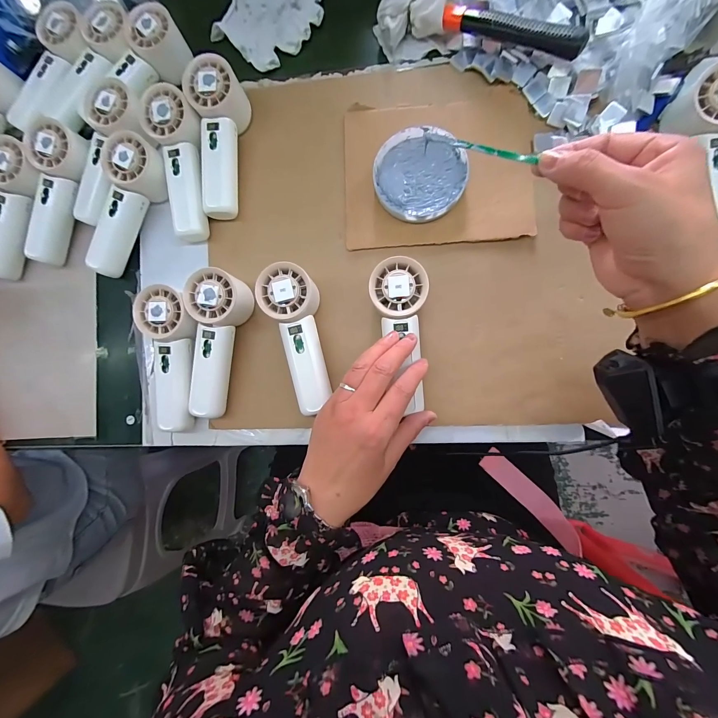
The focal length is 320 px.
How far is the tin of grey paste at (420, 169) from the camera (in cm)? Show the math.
Endpoints: (420, 127), (420, 223)
Actual size ≈ 10.6 cm
Size in pixels = 223 - 127 = 96 px
Distance from the camera = focal length · actual size / size in pixels = 320 · 10.6 / 96 = 35.3 cm
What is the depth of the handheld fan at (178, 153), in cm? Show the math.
Endpoints: (158, 83), (207, 240)
Actual size ≈ 18.7 cm
Size in pixels = √((207 - 158)² + (240 - 83)²) = 164 px
Distance from the camera = focal length · actual size / size in pixels = 320 · 18.7 / 164 = 36.5 cm
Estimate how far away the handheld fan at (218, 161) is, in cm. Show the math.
Endpoints: (206, 53), (235, 218)
Actual size ≈ 18.9 cm
Size in pixels = √((235 - 206)² + (218 - 53)²) = 168 px
Distance from the camera = focal length · actual size / size in pixels = 320 · 18.9 / 168 = 36.0 cm
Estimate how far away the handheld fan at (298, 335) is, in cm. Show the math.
Endpoints: (273, 264), (327, 400)
Actual size ≈ 15.9 cm
Size in pixels = √((327 - 273)² + (400 - 264)²) = 146 px
Distance from the camera = focal length · actual size / size in pixels = 320 · 15.9 / 146 = 34.8 cm
